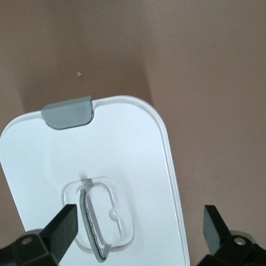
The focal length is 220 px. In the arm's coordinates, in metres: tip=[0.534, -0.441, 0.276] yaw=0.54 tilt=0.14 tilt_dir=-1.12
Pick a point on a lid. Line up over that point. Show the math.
Lid: pixel (130, 144)
Spot straight below the gripper: (147, 161)
Error right in the image: about -0.021 m
Error up in the image: about 0.024 m
Image right, in the arm's axes = (cos(yaw), sin(yaw)) = (cos(0.54), sin(0.54)) = (0.858, 0.514)
Image up, in the arm's axes = (-sin(yaw), cos(yaw)) = (-0.514, 0.858)
Move = error right * image right + error up * image up = -0.021 * (0.858, 0.514) + 0.024 * (-0.514, 0.858) = (-0.030, 0.010) m
New position = tip + move = (0.534, -0.441) + (-0.030, 0.010) = (0.504, -0.431) m
Length of the move = sqrt((-0.030)^2 + 0.010^2) = 0.032 m
Lined up already (within 0.02 m)? 0.032 >= 0.02, so no
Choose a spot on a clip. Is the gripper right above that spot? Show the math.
Clip: pixel (68, 112)
Spot straight below the gripper: (147, 161)
Error right in the image: about -0.096 m
Error up in the image: about 0.067 m
Image right, in the arm's axes = (cos(yaw), sin(yaw)) = (cos(0.54), sin(0.54)) = (0.858, 0.514)
Image up, in the arm's axes = (-sin(yaw), cos(yaw)) = (-0.514, 0.858)
Move = error right * image right + error up * image up = -0.096 * (0.858, 0.514) + 0.067 * (-0.514, 0.858) = (-0.117, 0.008) m
New position = tip + move = (0.534, -0.441) + (-0.117, 0.008) = (0.417, -0.433) m
Length of the move = sqrt((-0.117)^2 + 0.008^2) = 0.117 m
Lined up (within 0.02 m)? 0.117 >= 0.02, so no
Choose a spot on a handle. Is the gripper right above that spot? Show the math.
Handle: pixel (92, 224)
Spot straight below the gripper: (147, 161)
Error right in the image: about -0.079 m
Error up in the image: about -0.091 m
Image right, in the arm's axes = (cos(yaw), sin(yaw)) = (cos(0.54), sin(0.54)) = (0.858, 0.514)
Image up, in the arm's axes = (-sin(yaw), cos(yaw)) = (-0.514, 0.858)
Move = error right * image right + error up * image up = -0.079 * (0.858, 0.514) + (-0.091) * (-0.514, 0.858) = (-0.021, -0.119) m
New position = tip + move = (0.534, -0.441) + (-0.021, -0.119) = (0.513, -0.560) m
Length of the move = sqrt((-0.021)^2 + (-0.119)^2) = 0.121 m
Lined up (within 0.02 m)? 0.121 >= 0.02, so no
